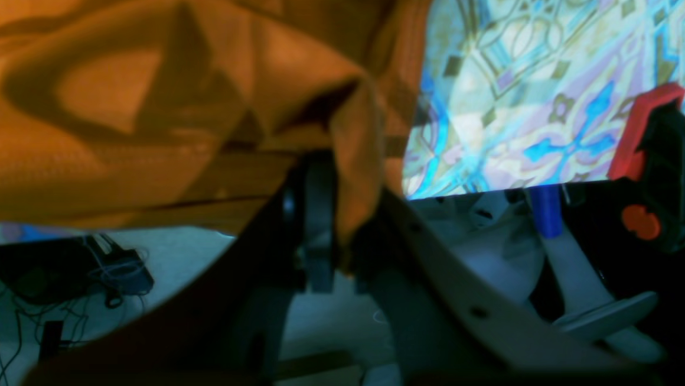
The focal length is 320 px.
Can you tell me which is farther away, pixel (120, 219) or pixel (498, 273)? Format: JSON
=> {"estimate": "pixel (498, 273)"}
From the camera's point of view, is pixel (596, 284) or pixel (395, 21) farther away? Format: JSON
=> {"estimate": "pixel (596, 284)"}
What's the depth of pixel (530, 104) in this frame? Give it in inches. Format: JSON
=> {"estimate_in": 5.8}
